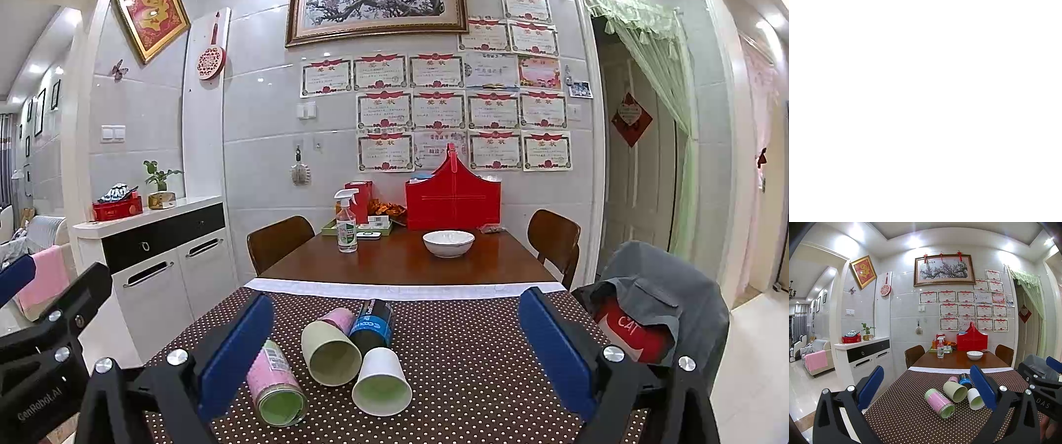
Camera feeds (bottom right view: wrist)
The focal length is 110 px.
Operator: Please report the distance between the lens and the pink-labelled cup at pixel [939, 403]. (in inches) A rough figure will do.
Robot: The pink-labelled cup at pixel [939, 403] sits about 13in away.
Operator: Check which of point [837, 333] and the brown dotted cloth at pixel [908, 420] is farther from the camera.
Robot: That would be point [837, 333].
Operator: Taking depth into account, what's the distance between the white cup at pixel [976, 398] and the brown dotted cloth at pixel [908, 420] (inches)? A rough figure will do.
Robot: Straight line: 11in.
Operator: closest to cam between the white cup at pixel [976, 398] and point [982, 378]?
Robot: The nearer one is point [982, 378].
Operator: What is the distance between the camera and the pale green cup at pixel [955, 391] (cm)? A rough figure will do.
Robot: It's 38cm away.
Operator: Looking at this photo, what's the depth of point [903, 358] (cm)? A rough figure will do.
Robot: 178cm.
